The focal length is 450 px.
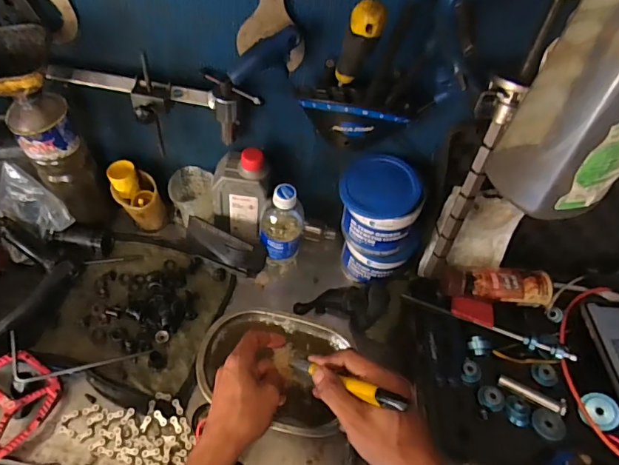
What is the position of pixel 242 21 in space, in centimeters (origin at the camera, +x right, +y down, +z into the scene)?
(-7.5, -23.4, 50.1)

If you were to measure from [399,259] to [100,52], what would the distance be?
19.00 inches

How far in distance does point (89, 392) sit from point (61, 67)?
41.9 cm

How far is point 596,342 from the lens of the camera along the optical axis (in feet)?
1.988

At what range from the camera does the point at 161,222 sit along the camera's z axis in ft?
2.403

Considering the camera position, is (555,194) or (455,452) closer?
(555,194)

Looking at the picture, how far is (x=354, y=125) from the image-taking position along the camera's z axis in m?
0.547

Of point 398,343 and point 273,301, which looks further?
point 273,301

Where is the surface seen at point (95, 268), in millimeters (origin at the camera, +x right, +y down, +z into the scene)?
(-328, 55, 678)

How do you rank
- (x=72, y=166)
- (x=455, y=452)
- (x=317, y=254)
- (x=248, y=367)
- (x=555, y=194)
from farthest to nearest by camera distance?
(x=317, y=254)
(x=72, y=166)
(x=455, y=452)
(x=248, y=367)
(x=555, y=194)

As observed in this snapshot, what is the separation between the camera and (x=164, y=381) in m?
0.596

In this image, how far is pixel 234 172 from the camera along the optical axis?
0.620 meters

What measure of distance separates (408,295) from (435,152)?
0.204 metres

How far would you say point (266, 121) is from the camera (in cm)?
61.3

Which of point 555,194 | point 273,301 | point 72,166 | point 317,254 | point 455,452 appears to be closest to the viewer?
point 555,194

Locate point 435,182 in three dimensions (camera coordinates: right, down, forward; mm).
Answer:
(166, -66, 611)

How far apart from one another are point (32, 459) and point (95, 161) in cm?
39.7

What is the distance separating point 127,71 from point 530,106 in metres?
0.495

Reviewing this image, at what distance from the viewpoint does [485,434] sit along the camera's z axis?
54.9 centimetres

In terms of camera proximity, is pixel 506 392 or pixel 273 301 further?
pixel 273 301

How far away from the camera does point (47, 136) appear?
544 mm

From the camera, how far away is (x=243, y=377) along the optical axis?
0.467m

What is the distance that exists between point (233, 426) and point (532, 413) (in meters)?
0.363
